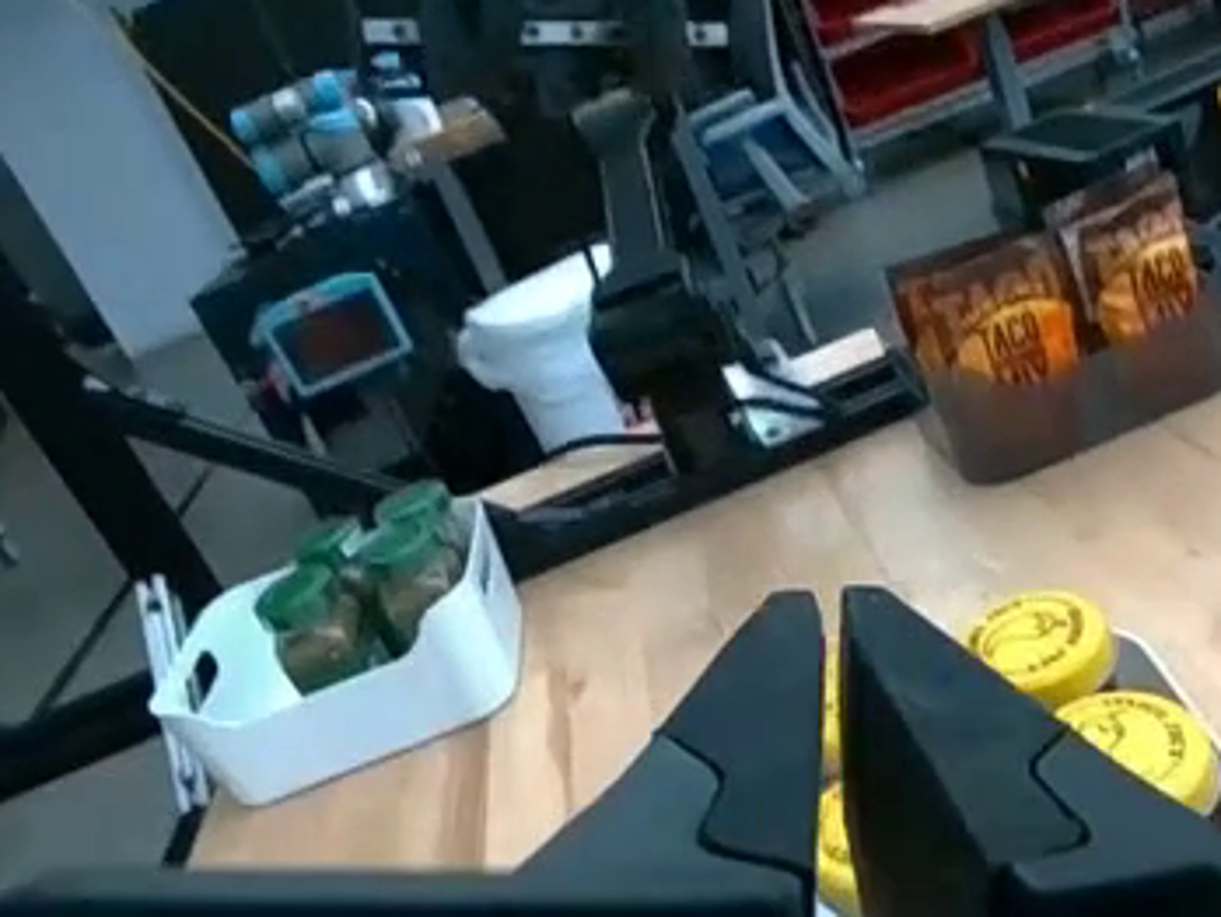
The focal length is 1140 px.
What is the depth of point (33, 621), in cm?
362.1
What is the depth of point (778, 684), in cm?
8.1
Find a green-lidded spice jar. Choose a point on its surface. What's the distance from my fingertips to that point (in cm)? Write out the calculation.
Where the fingertips would meet: pixel (824, 630), depth: about 10.9 cm
Green-lidded spice jar: pixel (306, 607), depth: about 61.1 cm
Ahead = object depth - fingertip depth = 61.1 - 10.9 = 50.2 cm
Right of the fingertips: about -23.0 cm
Down from the fingertips: about 7.3 cm
Straight-line distance = sqrt(ahead^2 + right^2 + down^2) = sqrt(50.2^2 + (-23.0)^2 + 7.3^2) = 55.7 cm
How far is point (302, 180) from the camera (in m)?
2.773
